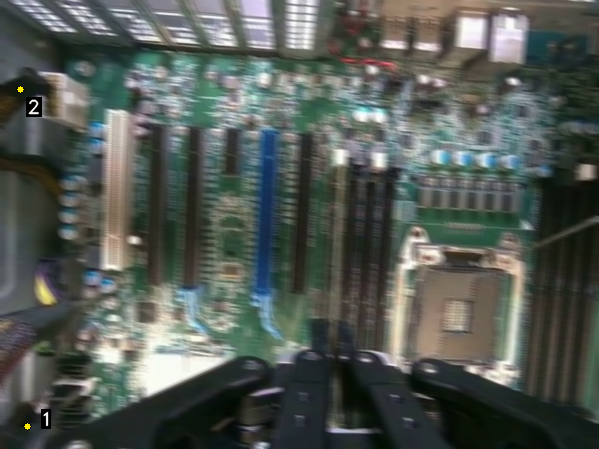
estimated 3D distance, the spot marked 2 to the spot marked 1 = 18 cm
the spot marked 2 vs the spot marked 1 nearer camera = the spot marked 2
